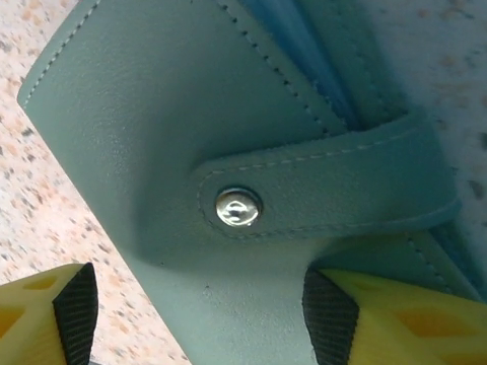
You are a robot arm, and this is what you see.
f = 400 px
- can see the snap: YES
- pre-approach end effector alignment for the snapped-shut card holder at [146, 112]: 0.5 in to the left and 1.5 in up
